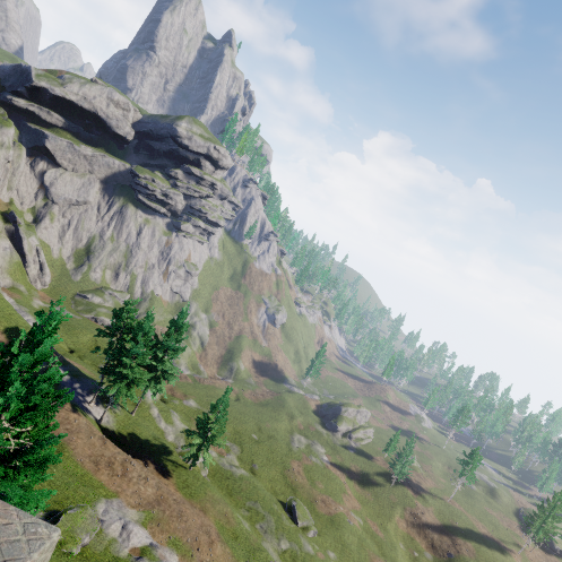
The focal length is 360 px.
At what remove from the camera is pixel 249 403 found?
72.8 meters

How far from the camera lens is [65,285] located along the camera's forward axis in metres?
66.8

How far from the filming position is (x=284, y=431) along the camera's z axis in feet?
229

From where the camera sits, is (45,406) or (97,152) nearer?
(45,406)

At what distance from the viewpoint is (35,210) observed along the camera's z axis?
67.0 meters

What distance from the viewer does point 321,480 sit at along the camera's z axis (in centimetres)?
6019

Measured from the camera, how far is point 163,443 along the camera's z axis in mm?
42086

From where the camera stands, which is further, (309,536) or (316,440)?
(316,440)

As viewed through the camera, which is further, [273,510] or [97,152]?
[97,152]

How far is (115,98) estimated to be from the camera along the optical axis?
73695 millimetres

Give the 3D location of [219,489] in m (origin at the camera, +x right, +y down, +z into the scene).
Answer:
(-7.32, 24.49, 43.43)

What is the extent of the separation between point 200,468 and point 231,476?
18.5 feet

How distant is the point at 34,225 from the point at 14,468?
67724 mm

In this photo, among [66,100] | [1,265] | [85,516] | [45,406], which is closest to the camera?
[45,406]

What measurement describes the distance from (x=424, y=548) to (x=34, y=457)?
6917 cm

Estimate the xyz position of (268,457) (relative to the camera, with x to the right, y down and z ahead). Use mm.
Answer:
(-2116, 27862, 58382)

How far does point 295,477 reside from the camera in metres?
57.0

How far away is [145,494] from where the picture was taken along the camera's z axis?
32.5 m

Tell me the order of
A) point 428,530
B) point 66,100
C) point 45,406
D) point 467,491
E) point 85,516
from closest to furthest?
point 45,406
point 85,516
point 428,530
point 66,100
point 467,491

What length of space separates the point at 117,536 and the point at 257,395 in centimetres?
5177

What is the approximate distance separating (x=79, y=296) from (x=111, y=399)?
3672 centimetres

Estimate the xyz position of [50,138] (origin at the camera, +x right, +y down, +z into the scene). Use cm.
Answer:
(-4450, -2746, 6713)

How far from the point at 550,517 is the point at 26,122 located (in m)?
121
